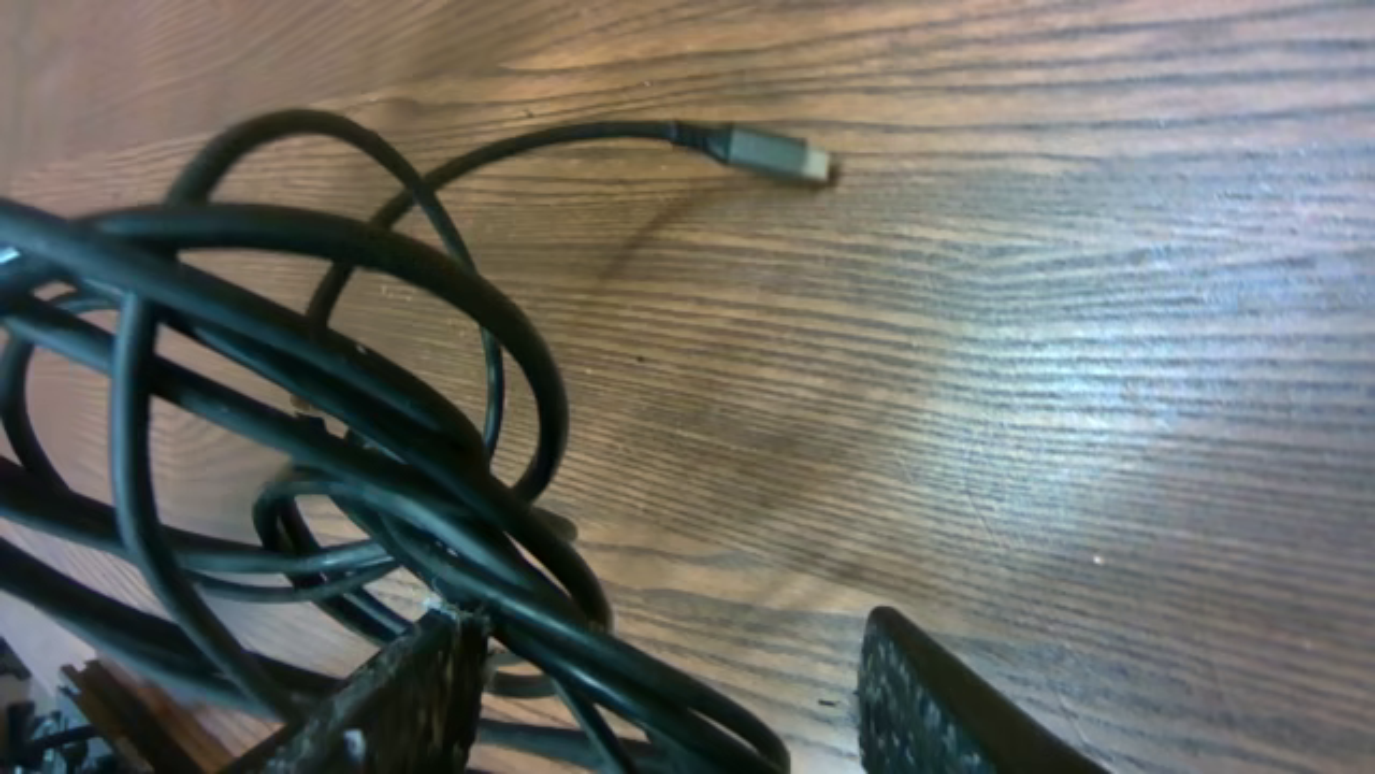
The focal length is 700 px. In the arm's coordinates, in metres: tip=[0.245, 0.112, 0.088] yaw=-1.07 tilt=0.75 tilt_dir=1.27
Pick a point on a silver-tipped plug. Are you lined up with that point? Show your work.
Silver-tipped plug: at (778, 158)
Going straight down, the gripper lands at: (894, 548)
Gap right in the image ≈ -0.031 m
Gap up in the image ≈ 0.109 m
Image right, in the arm's axes = (cos(yaw), sin(yaw)) = (cos(-1.07), sin(-1.07)) = (0.480, -0.877)
Image up, in the arm's axes = (-sin(yaw), cos(yaw)) = (0.877, 0.480)
Move = gap right × image right + gap up × image up = -0.031 × (0.480, -0.877) + 0.109 × (0.877, 0.480) = (0.081, 0.080) m
New position = tip + move = (0.245, 0.112) + (0.081, 0.080) = (0.326, 0.192) m
Distance to move = √(0.081² + 0.080²) = 0.114 m
Lined up (within 0.02 m)? 0.114 ≥ 0.02, so no
